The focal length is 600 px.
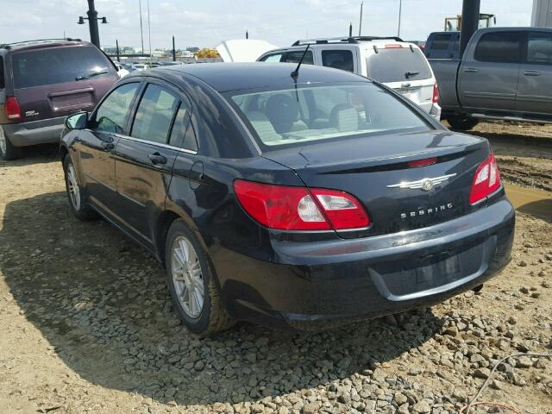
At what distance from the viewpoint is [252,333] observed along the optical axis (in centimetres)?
366

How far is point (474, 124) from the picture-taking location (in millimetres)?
11688

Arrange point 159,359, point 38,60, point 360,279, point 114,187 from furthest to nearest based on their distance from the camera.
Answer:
point 38,60, point 114,187, point 159,359, point 360,279

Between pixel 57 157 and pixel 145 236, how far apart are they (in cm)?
630

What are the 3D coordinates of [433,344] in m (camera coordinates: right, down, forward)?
(0.91, 0.79, 3.46)

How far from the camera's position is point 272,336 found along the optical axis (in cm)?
362

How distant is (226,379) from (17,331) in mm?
1525

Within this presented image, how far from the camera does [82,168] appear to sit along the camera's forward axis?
5539 mm

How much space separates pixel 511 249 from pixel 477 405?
972 millimetres

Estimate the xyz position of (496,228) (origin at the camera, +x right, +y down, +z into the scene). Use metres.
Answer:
(1.18, 0.11, 3.23)

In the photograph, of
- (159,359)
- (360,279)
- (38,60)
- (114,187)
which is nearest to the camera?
(360,279)

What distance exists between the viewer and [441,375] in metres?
3.15

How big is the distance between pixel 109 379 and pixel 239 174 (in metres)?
1.32

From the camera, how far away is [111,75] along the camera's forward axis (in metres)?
9.41

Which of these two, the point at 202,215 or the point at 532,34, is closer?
the point at 202,215

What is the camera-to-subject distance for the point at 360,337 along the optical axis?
3.54 meters

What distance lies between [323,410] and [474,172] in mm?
1479

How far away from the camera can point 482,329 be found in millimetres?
3605

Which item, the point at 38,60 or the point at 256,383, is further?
the point at 38,60

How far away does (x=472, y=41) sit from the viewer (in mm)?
10672

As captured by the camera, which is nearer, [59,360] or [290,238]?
[290,238]

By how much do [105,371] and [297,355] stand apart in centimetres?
107

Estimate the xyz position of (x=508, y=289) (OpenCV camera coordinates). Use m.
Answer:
(1.60, 0.57, 4.15)
